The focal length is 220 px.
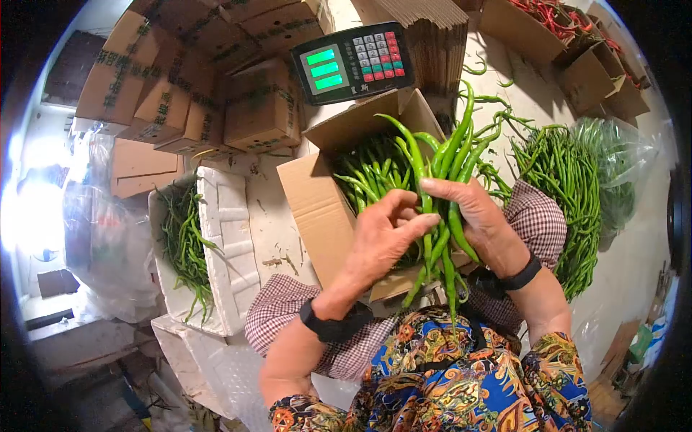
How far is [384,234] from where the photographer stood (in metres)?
0.247

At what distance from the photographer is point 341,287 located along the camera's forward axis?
0.242 meters

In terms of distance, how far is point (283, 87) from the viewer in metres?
0.619

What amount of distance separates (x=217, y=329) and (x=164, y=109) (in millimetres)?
717

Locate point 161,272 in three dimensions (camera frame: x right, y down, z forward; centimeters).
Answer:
(-85.8, 24.4, 73.5)

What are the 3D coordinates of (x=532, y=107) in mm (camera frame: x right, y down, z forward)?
(722, -436, 547)

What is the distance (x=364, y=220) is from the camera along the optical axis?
25.2 cm

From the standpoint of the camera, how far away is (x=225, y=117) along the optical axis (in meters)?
0.604

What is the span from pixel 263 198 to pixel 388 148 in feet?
1.816

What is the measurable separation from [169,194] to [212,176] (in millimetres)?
220

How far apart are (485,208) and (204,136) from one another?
0.742m

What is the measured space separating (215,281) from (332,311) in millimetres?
532

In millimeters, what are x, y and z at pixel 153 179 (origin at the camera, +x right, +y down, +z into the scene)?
(-817, -171, 651)

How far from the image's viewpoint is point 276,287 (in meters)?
0.441

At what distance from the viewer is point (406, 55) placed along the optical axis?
351mm

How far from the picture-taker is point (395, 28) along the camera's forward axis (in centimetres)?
31.0

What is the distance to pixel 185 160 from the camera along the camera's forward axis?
0.921 m

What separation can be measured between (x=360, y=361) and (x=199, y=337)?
2.858 ft
